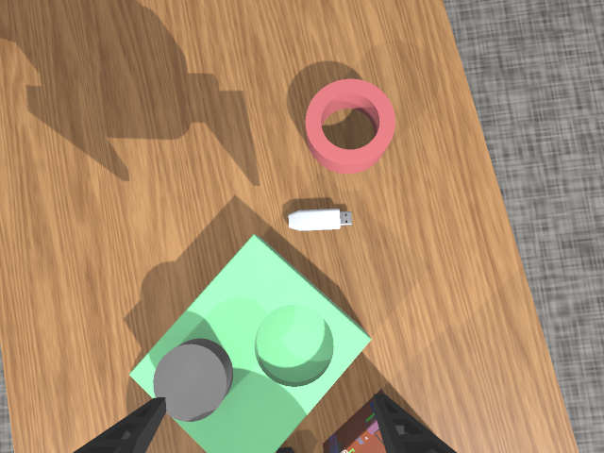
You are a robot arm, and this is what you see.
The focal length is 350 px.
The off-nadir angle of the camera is 7 degrees.
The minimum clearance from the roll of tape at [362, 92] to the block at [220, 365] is 2 inches.
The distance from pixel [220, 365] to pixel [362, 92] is 6 inches.
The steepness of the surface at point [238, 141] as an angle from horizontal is 0 degrees.
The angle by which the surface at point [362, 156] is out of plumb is 89 degrees.
